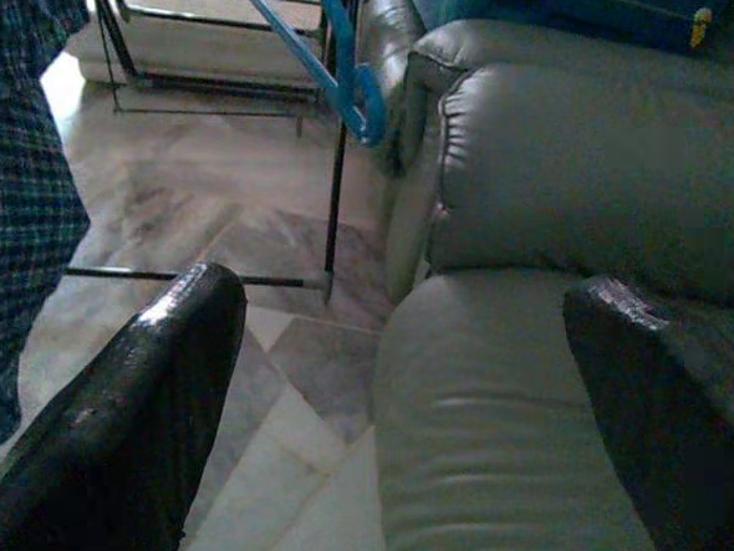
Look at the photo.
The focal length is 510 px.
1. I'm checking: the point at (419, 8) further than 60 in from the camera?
No.
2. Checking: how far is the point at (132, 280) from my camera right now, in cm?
97.6 cm.
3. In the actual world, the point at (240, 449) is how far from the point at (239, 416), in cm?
5.6 cm.
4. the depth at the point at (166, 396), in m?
0.067 m.
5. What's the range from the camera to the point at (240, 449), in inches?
30.9 in.
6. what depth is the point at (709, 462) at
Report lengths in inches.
2.5 in.
